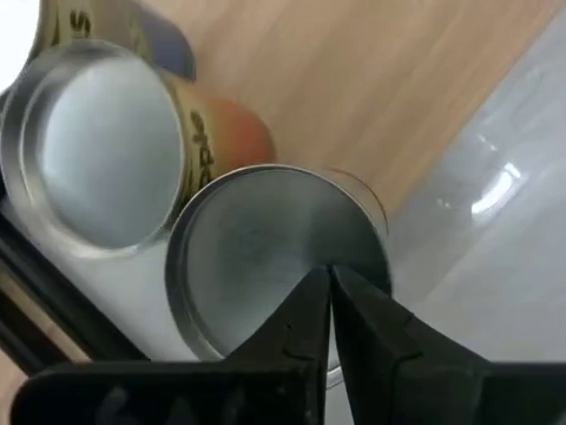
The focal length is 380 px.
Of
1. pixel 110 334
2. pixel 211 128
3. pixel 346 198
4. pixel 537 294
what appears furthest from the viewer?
pixel 110 334

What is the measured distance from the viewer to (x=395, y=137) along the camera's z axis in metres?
0.191

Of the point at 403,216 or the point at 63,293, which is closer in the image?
the point at 403,216

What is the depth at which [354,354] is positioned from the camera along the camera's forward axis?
0.258 feet

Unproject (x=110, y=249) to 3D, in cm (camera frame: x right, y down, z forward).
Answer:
(-5.7, 1.2, 12.8)

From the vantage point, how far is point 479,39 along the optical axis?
178mm

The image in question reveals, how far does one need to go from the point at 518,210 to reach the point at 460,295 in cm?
6.1

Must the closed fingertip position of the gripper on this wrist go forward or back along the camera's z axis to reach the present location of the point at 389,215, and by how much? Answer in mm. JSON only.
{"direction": "forward", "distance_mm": 87}

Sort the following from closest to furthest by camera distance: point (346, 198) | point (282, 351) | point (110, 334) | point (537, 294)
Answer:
point (282, 351)
point (346, 198)
point (537, 294)
point (110, 334)

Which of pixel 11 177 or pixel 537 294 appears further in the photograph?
pixel 537 294

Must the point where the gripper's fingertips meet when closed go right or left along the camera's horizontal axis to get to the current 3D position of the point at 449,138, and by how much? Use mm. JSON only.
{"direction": "right", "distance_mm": 68}

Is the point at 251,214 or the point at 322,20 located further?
the point at 322,20

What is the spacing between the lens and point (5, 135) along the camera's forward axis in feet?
0.426

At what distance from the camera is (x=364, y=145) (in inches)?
7.68

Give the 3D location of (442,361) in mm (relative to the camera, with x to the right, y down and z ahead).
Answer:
(24, 22, 56)

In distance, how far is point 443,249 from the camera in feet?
0.757

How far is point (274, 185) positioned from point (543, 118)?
0.604ft

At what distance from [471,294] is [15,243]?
32.7cm

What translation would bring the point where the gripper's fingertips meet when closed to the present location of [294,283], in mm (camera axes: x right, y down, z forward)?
(-10, 2, 7)

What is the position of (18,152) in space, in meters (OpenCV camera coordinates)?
(-0.090, -0.020, 0.133)

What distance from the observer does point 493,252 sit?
224mm

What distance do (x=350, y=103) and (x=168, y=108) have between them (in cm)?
10.9

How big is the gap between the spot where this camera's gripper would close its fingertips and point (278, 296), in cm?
1.8

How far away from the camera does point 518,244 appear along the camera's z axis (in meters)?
0.220

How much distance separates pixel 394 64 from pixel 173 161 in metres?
0.129

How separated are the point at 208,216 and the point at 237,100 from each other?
111mm

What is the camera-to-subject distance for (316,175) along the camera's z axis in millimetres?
111
